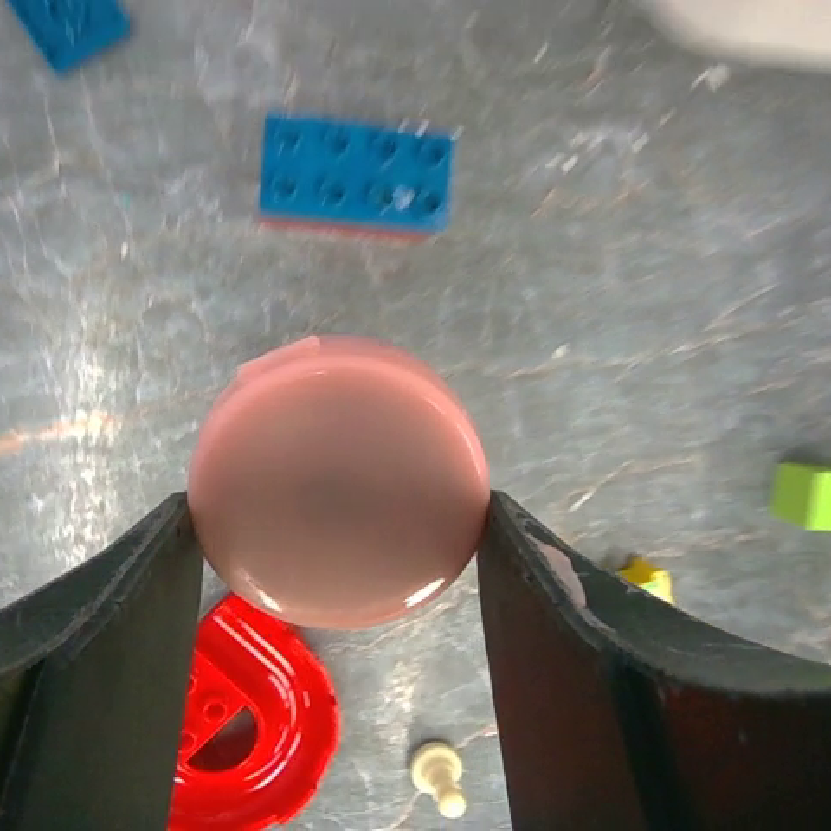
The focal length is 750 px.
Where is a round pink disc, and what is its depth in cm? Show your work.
Pixel: (340, 476)
Edges: (203, 544), (470, 421)
Apparent size = √((470 - 203)² + (544 - 421)²) = 294 px
Real size ≈ 5.2 cm
Distance = focal length × real size / apparent size = 750 × 5.2 / 294 = 13.3 cm
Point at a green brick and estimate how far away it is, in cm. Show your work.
Pixel: (819, 497)
Edges: (817, 531), (826, 468)
Apparent size = √((826 - 817)² + (531 - 468)²) = 64 px
Real size ≈ 2.6 cm
Distance = focal length × real size / apparent size = 750 × 2.6 / 64 = 30.5 cm
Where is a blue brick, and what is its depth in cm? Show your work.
Pixel: (350, 173)
Edges: (261, 165), (449, 185)
Apparent size = √((449 - 261)² + (185 - 165)²) = 189 px
Real size ≈ 6.3 cm
Distance = focal length × real size / apparent size = 750 × 6.3 / 189 = 25.0 cm
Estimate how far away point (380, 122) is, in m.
0.283
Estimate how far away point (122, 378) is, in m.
0.281
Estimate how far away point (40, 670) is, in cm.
6.8
